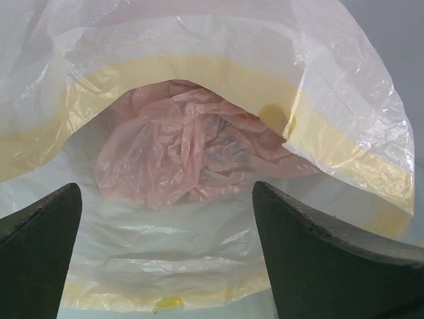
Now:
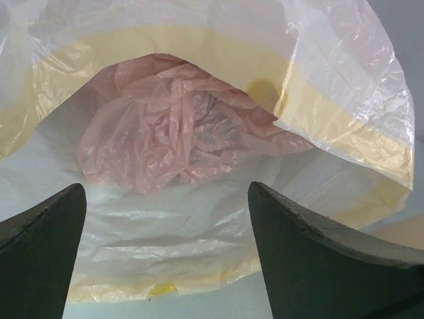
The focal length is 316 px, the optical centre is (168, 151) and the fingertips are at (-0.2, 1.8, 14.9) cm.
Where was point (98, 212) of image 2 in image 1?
[110, 225]
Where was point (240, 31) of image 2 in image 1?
[253, 62]
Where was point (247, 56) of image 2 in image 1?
[258, 84]
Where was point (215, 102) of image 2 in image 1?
[225, 125]
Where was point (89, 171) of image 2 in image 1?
[104, 185]
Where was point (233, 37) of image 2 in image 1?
[246, 67]
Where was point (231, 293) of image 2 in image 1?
[236, 311]
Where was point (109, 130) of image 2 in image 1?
[125, 147]
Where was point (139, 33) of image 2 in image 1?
[162, 61]
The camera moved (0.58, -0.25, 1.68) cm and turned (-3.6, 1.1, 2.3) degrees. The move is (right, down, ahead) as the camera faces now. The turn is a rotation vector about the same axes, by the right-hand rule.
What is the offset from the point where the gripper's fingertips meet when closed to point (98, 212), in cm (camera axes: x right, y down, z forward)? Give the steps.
Same point in image 1: (110, 225)
Lens distortion: small
With the camera's turn undone = (110, 225) rotated by (3.6, -1.1, -2.3) degrees = (107, 207)
Shift in x = 107 − 98 = 9 px, too small to triangulate
Depth by eye ≈ 30.7 cm
Right of the camera = (x − centre x) × depth / focal length = (98 − 168) × 30.7 / 316 = -6.8 cm
Down from the camera = (y − centre y) × depth / focal length = (212 − 151) × 30.7 / 316 = 5.9 cm
Offset = (right, down, depth) − fingertips = (-6.8, 5.9, 30.7) − (-0.2, 1.8, 14.9) = (-6.6, 4.1, 15.8) cm
Is that point where the fingertips would close? no
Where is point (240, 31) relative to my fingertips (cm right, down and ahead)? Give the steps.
Same point in image 1: (253, 62)
Lens distortion: small
With the camera's turn undone = (253, 62) rotated by (3.6, -1.1, -2.3) degrees = (244, 37)
Shift in y = 37 − 31 = 6 px, too small to triangulate
Depth by eye ≈ 15.3 cm
Right of the camera = (x − centre x) × depth / focal length = (240 − 168) × 15.3 / 316 = 3.5 cm
Down from the camera = (y − centre y) × depth / focal length = (31 − 151) × 15.3 / 316 = -5.8 cm
Offset = (right, down, depth) − fingertips = (3.5, -5.8, 15.3) − (-0.2, 1.8, 14.9) = (3.7, -7.6, 0.4) cm
Is that point where the fingertips would close? no
